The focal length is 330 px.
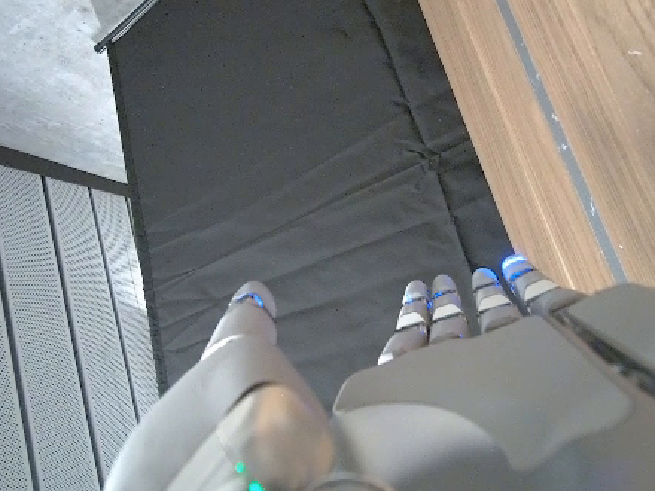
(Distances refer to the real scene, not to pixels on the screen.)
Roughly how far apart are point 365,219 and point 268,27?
1.667 feet

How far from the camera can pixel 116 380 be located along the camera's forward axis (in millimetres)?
1474

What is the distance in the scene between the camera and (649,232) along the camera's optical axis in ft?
0.598

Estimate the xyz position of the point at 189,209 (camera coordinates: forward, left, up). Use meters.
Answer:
(0.886, 0.347, 0.084)

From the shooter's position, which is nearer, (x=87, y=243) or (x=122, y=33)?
(x=122, y=33)

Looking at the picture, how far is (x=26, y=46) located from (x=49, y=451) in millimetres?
1194

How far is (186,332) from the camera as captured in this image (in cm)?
84.0

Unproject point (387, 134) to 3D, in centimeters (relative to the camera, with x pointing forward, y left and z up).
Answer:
(68.0, -12.8, 21.0)

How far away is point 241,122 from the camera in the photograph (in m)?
0.845

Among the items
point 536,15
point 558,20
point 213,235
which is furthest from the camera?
point 213,235

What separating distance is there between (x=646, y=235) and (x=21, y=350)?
5.490 feet

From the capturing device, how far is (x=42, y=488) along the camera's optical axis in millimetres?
1139

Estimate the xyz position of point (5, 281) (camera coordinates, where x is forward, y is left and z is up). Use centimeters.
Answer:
(128.6, 113.7, -12.3)

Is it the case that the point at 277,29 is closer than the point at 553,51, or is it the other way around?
the point at 553,51

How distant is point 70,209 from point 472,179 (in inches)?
67.32

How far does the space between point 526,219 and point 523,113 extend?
0.424ft

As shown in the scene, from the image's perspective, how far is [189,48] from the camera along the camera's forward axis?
94.3cm

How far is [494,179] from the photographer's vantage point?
1.501 ft

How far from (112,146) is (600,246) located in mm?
1836

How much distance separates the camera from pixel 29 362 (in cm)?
125.0

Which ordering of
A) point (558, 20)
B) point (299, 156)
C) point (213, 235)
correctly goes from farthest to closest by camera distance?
1. point (213, 235)
2. point (299, 156)
3. point (558, 20)

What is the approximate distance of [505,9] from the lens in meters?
0.276

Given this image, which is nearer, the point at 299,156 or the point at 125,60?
the point at 299,156
